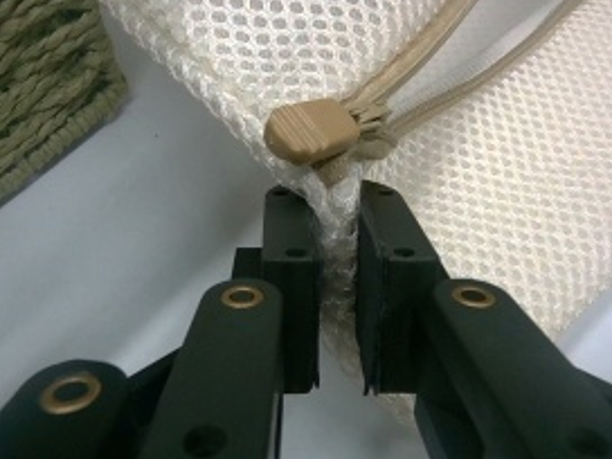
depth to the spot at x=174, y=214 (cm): 13.5
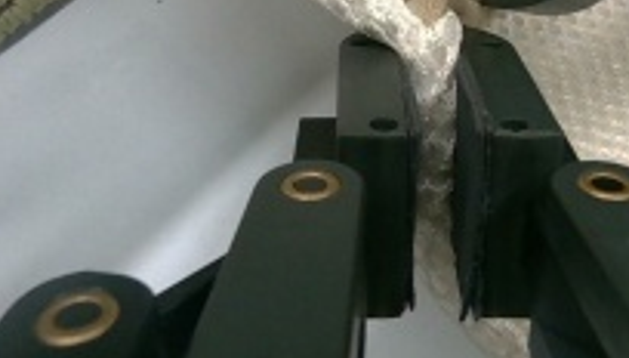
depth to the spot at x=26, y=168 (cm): 13.5
